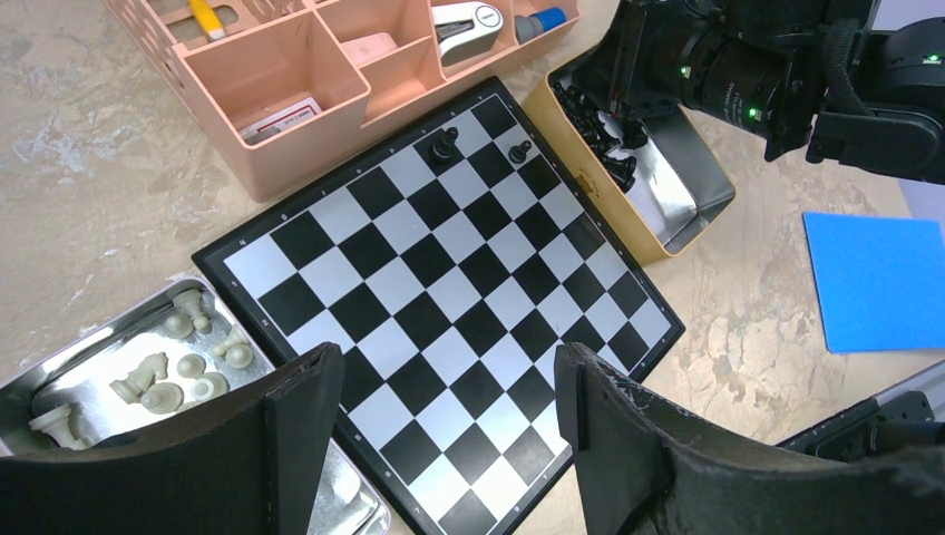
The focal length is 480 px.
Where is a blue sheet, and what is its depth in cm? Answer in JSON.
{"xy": [877, 255], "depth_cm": 57.5}
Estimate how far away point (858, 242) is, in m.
0.568
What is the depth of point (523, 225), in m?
0.392
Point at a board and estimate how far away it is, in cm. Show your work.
Location: (450, 264)
Opposite edges: (343, 166), (568, 462)
Apparent size = sqrt((568 - 343)**2 + (462 - 166)**2) = 372 px
Physical size ~ 27.8 cm
Distance = focal length * physical size / apparent size = 480 * 27.8 / 372 = 35.9 cm
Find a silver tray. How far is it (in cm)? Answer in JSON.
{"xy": [70, 378], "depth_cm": 27.3}
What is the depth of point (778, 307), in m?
0.503
